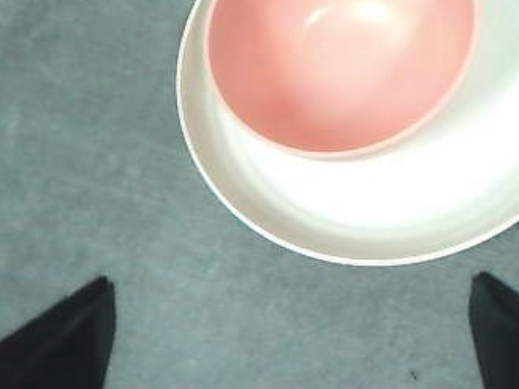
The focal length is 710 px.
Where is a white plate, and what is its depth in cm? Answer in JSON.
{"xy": [423, 200], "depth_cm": 32.2}
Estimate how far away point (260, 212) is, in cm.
32.8
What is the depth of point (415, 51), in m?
0.34
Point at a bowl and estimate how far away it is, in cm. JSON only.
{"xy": [342, 19], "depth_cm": 36.7}
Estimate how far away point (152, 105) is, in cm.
38.3
